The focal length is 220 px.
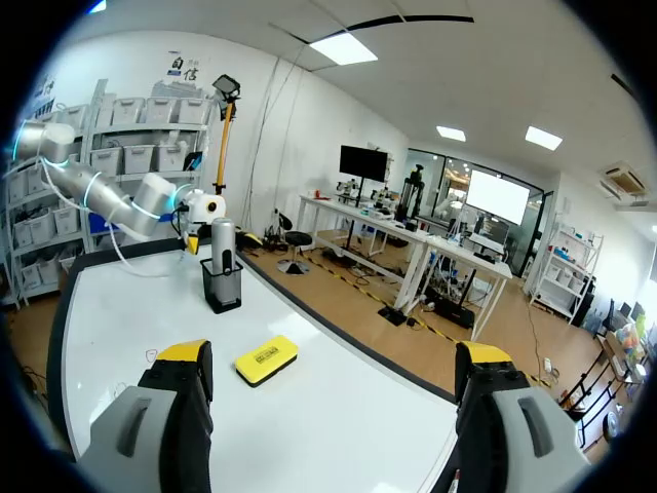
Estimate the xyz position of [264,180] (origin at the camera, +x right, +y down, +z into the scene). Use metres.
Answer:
(-0.904, -0.926, 2.608)

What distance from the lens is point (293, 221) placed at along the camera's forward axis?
3244 millimetres

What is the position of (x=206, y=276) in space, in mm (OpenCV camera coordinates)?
(-261, 52, 389)

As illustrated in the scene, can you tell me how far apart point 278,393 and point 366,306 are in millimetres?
1750

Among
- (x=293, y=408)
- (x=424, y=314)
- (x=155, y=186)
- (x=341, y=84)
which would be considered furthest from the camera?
(x=341, y=84)

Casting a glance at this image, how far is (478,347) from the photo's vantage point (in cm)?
7.3

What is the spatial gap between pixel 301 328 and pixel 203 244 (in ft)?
1.73

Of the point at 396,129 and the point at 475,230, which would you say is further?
the point at 396,129

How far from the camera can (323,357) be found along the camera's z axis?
1.193ft

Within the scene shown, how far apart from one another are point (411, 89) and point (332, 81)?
1244mm

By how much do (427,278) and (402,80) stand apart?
2.62 metres

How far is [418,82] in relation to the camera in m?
2.08

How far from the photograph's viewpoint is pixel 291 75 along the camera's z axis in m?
2.19

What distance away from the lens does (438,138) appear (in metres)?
4.24

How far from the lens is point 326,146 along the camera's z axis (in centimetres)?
320.1

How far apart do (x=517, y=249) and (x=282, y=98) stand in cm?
608.4

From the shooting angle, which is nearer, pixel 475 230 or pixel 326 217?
pixel 475 230

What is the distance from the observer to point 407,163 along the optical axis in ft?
17.76

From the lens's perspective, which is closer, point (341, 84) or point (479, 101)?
point (479, 101)

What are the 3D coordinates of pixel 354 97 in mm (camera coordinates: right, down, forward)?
(374, -2788, 3178)

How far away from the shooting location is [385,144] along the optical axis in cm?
442.0

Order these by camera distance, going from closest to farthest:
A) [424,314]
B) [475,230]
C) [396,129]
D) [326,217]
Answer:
[475,230] → [424,314] → [326,217] → [396,129]

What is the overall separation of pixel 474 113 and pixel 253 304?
12.220 feet
